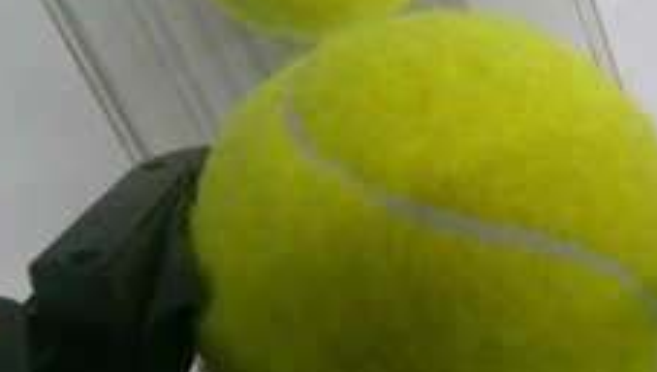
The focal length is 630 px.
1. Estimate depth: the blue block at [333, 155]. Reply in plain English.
This image doesn't seem to have a blue block in it.
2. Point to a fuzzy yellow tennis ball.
[443, 265]
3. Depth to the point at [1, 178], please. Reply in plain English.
I'd estimate 19.9cm.
